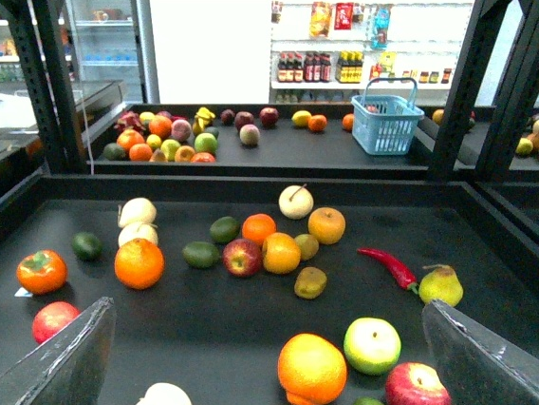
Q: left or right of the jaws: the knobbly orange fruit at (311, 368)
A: Right, no doubt.
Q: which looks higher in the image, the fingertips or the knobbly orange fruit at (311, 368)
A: In the image, the fingertips appear higher than the knobbly orange fruit at (311, 368).
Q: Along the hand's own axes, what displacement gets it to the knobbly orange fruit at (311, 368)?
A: You'd move 9.3 centimeters to the right, 34.5 centimeters down and 26.7 centimeters forward.
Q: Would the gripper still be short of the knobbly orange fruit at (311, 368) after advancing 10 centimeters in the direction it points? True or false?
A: True.
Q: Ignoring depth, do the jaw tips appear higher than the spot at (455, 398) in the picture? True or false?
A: True.
